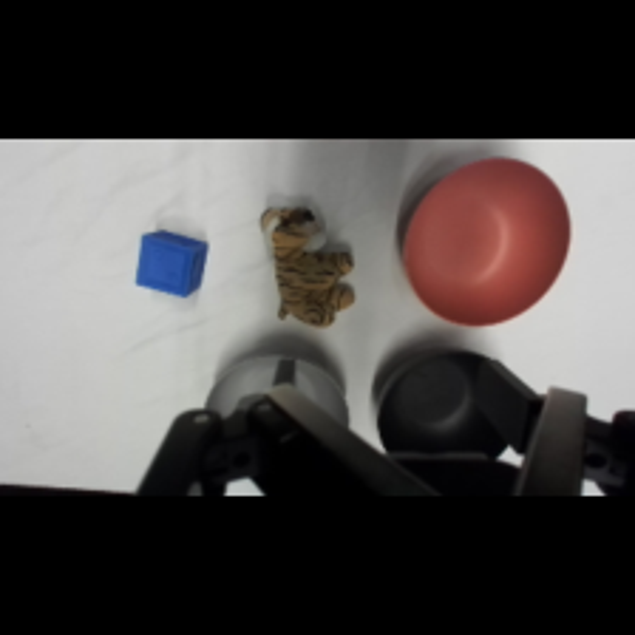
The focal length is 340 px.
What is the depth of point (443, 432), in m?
0.491
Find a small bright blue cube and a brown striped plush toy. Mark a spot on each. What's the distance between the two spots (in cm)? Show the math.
Small bright blue cube: at (171, 262), depth ~ 37.1 cm
Brown striped plush toy: at (310, 287), depth ~ 36.3 cm
Difference in the image plane ~ 15.3 cm
Depth difference = 37.1 - 36.3 = 0.8 cm
Distance = sqrt(difference in the image plane**2 + depth difference**2) = sqrt(15.3**2 + 0.8**2) = 15.3 cm
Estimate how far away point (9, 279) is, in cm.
41.7
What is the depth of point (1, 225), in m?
0.400
